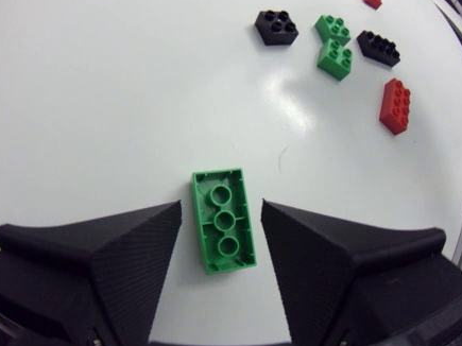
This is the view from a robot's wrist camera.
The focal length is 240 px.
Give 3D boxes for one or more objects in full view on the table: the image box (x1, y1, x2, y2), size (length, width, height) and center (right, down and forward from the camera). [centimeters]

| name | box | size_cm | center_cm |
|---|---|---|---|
| green toy brick | [192, 169, 256, 274] | [6.4, 3.3, 2.5] | [-0.6, 3.1, 15.5] |

